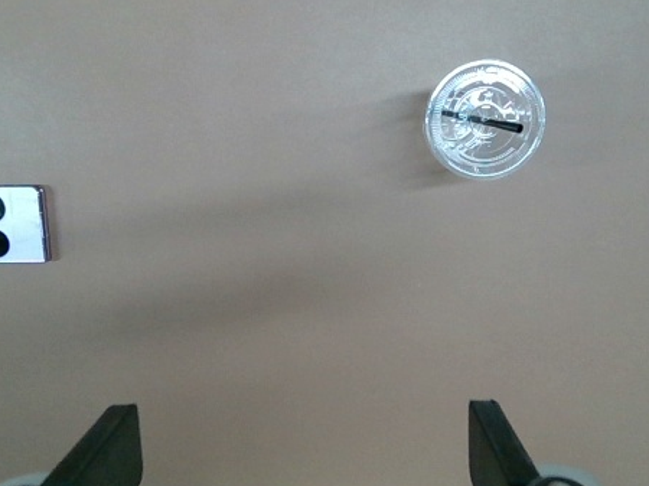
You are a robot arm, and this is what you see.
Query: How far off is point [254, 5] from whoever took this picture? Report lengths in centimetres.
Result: roughly 56.8 cm
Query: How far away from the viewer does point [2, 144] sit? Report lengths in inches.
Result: roughly 24.3 in
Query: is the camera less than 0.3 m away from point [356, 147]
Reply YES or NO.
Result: NO
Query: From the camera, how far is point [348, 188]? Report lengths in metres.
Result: roughly 0.608 m
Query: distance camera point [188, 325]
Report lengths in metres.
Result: roughly 0.655 m
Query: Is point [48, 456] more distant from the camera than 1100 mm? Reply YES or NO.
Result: NO
